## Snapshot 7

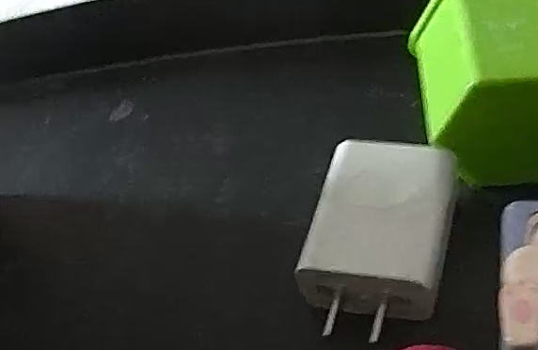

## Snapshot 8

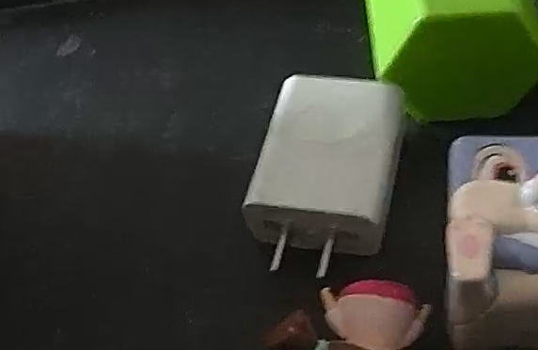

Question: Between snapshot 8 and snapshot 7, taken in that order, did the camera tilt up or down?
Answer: up

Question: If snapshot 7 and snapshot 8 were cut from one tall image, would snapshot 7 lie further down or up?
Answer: up

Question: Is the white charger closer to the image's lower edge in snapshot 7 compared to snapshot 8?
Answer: yes

